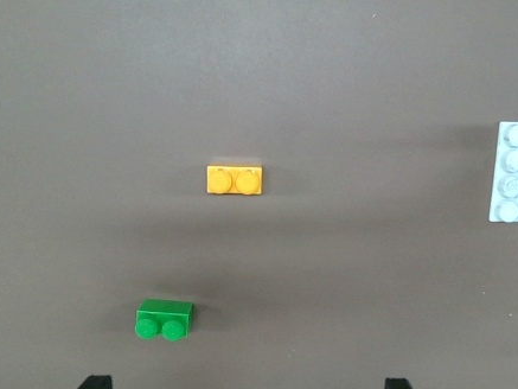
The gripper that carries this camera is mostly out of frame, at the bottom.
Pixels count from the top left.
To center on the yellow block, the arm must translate left.
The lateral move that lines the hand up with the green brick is 12.9 cm left.
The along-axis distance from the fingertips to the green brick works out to 38.9 cm.
